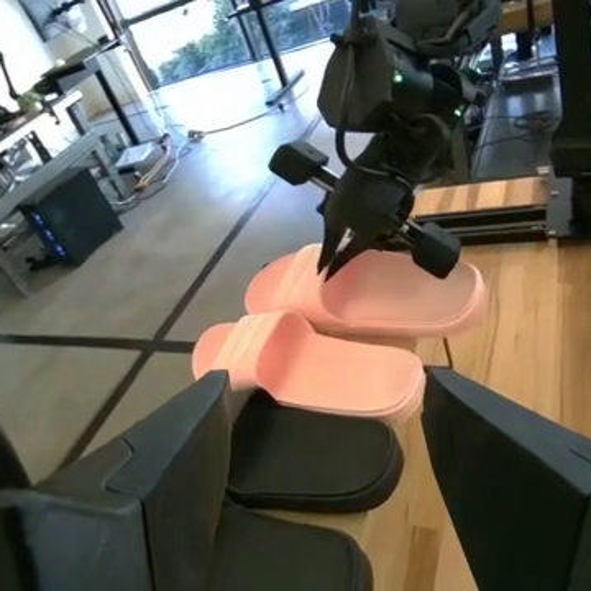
<question>how far to the pink slide at 334,376 from the fingertips
I need it in mm.</question>
<answer>376</answer>
<question>How far away from the fingertips is the black slide at 316,462 (mm)?</question>
<answer>319</answer>
